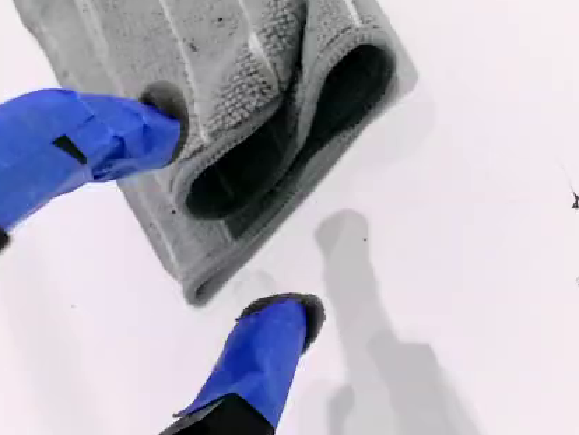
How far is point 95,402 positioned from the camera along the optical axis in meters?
0.30

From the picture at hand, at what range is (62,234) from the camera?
0.33 metres

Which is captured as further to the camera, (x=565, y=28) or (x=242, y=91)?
(x=242, y=91)

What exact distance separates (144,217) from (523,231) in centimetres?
16.6

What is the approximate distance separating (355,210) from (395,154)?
0.02 metres

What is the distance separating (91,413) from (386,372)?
0.547 feet

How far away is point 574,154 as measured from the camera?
0.534 feet

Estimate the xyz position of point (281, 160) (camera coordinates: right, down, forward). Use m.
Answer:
(-0.003, -0.019, 0.216)

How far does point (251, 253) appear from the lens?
23.8 cm

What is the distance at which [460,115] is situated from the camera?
0.607ft

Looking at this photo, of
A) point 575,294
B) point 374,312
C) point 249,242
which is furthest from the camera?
point 249,242

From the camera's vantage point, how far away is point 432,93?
0.628 ft

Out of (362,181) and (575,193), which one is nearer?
(575,193)

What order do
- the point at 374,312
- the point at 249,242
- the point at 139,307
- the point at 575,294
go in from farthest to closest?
the point at 139,307 → the point at 249,242 → the point at 374,312 → the point at 575,294

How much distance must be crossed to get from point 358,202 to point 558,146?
0.219ft

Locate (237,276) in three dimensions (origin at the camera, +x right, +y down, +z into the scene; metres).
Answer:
(-0.020, 0.022, 0.242)

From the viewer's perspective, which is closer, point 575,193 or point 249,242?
point 575,193

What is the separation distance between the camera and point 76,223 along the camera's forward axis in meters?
0.32

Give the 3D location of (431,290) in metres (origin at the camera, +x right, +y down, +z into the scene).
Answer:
(0.043, 0.022, 0.189)

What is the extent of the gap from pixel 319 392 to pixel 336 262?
45 millimetres

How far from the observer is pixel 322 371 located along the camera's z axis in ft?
0.71

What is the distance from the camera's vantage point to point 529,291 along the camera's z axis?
16.9cm

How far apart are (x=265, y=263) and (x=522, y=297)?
0.318ft
